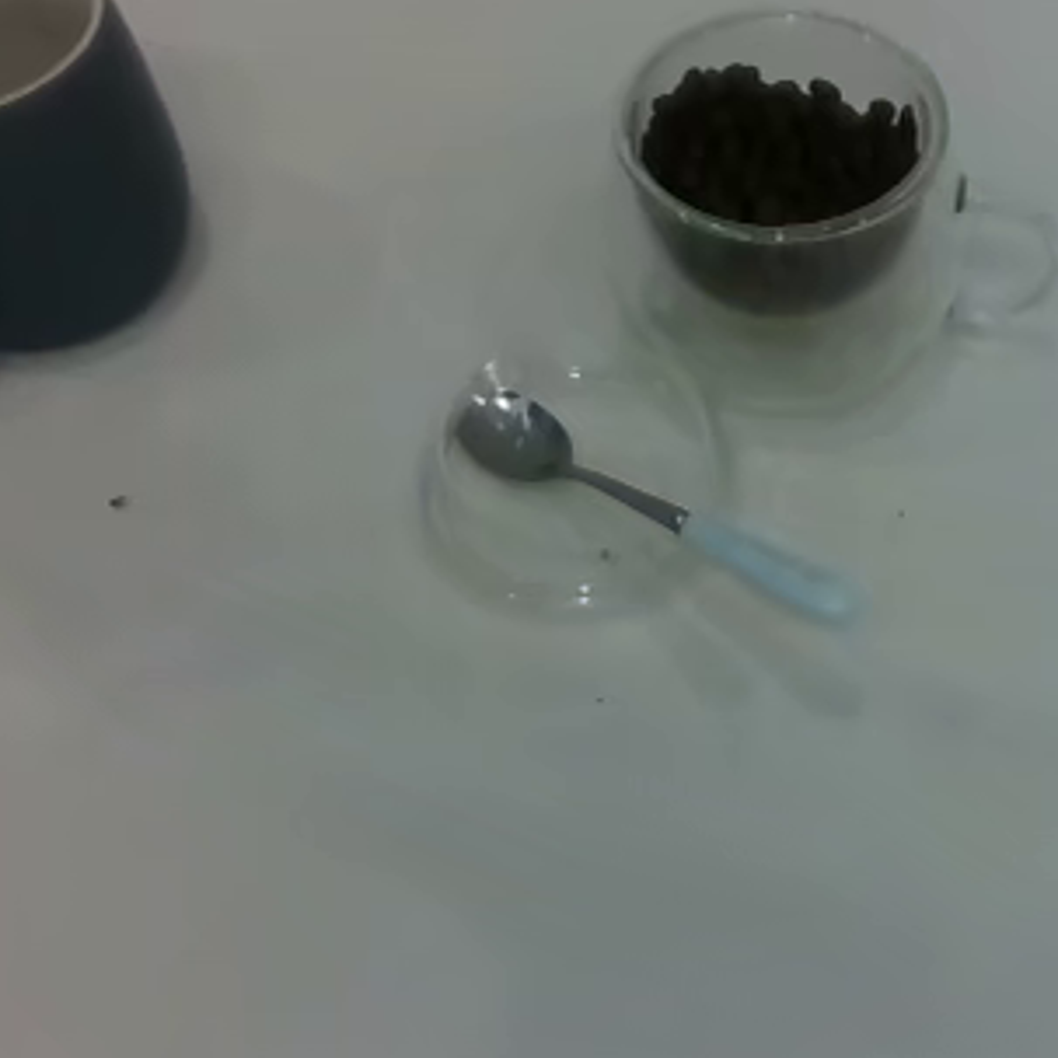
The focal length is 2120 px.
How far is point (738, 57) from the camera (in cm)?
58.3
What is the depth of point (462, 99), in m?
0.666
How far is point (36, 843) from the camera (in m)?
0.524
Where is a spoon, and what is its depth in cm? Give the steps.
Location: (504, 427)
Edge pixels: (458, 406), (840, 624)
Size in pixels = √((840 − 458)² + (624 − 406)²) = 440 px
Real size ≈ 12.5 cm
Depth = focal length × real size / size in pixels = 2120 × 12.5 / 440 = 60.2 cm
